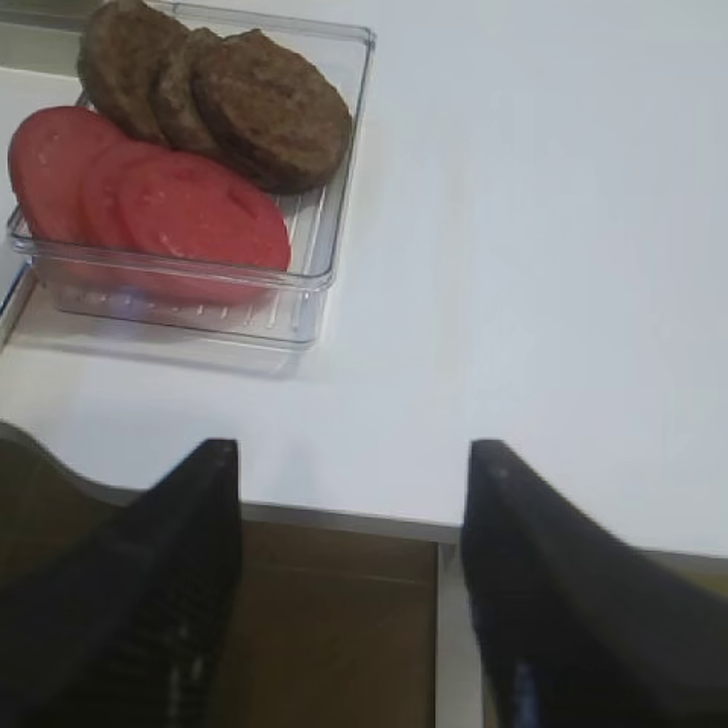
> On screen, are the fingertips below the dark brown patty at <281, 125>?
yes
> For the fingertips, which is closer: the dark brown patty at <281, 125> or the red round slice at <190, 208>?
the red round slice
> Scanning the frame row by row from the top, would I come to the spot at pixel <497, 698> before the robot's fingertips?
no
